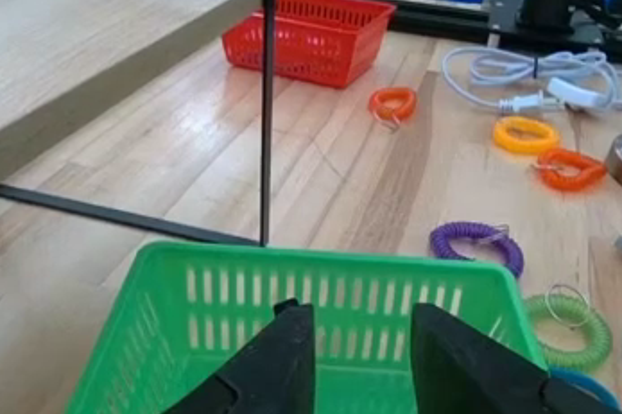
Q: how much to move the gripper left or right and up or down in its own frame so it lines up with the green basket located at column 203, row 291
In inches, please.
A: left: 2.3 inches / down: 2.1 inches
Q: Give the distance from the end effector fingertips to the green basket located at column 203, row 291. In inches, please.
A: 6.0 inches
